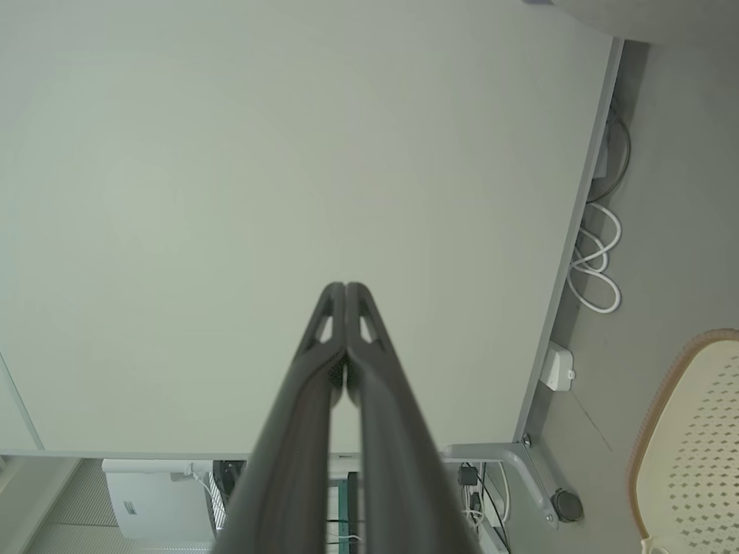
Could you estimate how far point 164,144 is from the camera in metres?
0.589

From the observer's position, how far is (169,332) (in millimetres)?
741

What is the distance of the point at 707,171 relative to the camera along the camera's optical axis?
1.706ft

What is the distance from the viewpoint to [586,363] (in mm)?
793

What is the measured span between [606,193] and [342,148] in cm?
50.2

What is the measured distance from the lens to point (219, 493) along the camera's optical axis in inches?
39.22

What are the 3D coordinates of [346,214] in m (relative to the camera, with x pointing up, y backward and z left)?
(0.112, -0.665, 0.043)

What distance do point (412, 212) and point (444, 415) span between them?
0.504 meters

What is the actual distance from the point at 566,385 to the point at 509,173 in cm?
49.9

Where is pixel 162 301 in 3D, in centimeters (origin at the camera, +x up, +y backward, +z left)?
(-4.7, -70.9, 40.5)

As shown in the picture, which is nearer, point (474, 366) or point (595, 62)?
point (595, 62)

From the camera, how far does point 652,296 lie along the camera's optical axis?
24.49 inches

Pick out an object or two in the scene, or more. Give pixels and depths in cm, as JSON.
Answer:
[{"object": "basket", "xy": [706, 431], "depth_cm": 42.6}]

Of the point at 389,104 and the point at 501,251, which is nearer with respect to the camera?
the point at 389,104

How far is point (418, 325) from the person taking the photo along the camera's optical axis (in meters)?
0.779

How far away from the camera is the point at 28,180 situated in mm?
590

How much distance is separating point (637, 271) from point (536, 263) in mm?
162

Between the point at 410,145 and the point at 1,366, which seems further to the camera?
the point at 1,366
